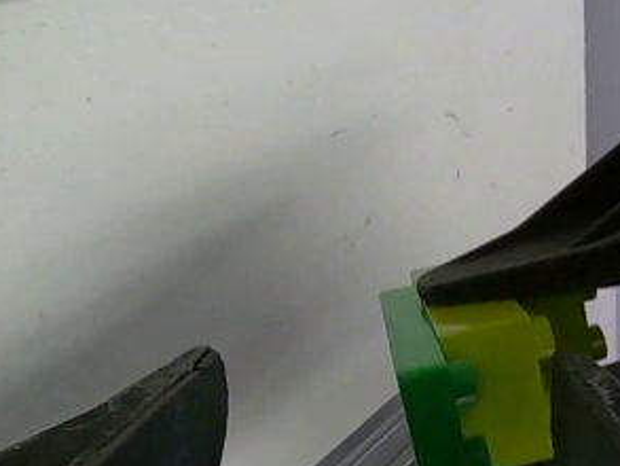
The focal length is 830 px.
The spot at pixel (456,138) or the spot at pixel (3,187): which one is nearer the camera? Reply in plain English. The spot at pixel (3,187) is closer.
What is the Euclidean distance between the spot at pixel (15,217) and the spot at pixel (456,138)? Reply in plain English. Estimated: 11.4in.
the spot at pixel (326,234) further from lens than the spot at pixel (15,217)
Yes or no? yes
Quick check: how far is the spot at pixel (3,187) from the spot at pixel (151,331)? Reply in plain English. 3.2in
